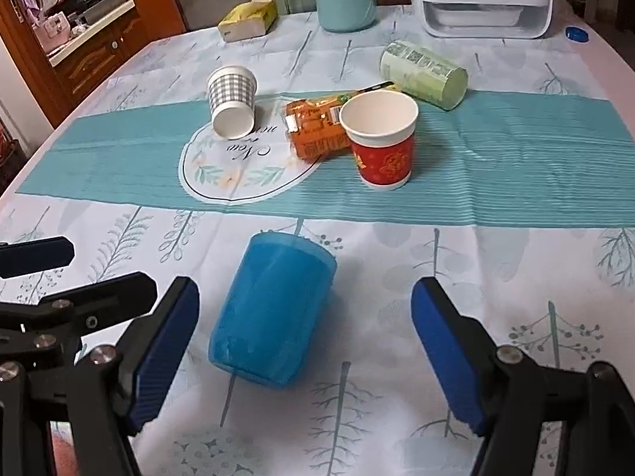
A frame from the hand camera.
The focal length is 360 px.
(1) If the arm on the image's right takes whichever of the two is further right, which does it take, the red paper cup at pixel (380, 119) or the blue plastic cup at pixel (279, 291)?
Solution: The red paper cup
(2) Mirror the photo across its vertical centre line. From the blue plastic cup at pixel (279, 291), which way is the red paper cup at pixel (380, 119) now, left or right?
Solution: Left
